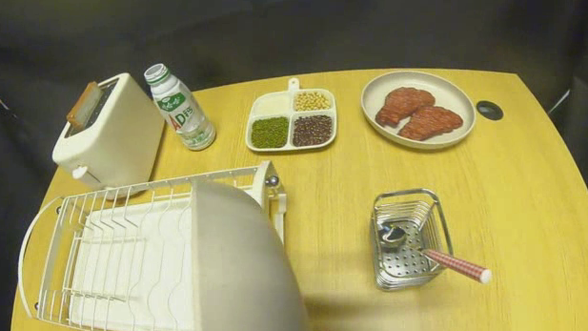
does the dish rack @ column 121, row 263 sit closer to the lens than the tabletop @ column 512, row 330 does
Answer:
Nope.
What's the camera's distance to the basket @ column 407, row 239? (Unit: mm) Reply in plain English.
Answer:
In camera coordinates, the basket @ column 407, row 239 has a depth of 362 millimetres.
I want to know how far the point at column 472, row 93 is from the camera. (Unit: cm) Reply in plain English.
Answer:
The distance from the camera to the point at column 472, row 93 is 57.3 centimetres.
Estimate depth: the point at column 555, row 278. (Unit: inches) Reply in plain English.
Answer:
Looking through the camera, the point at column 555, row 278 is about 11.5 inches away.
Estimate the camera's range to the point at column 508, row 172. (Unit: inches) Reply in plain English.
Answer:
The z-distance from the camera to the point at column 508, row 172 is 16.8 inches.
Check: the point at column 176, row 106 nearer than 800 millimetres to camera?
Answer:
Yep.
